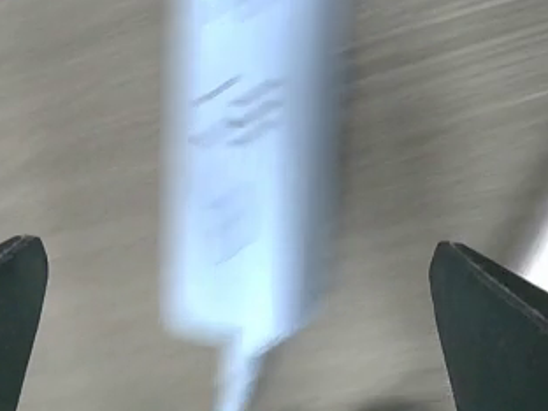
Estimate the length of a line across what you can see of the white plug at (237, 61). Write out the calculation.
Physical size ≈ 6.3 cm
Edges: (170, 58), (339, 67)
Size in pixels = √((339 - 170)² + (67 - 58)²) = 169 px
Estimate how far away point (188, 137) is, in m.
0.225
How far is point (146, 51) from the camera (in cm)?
25.7
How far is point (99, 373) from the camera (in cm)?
27.4
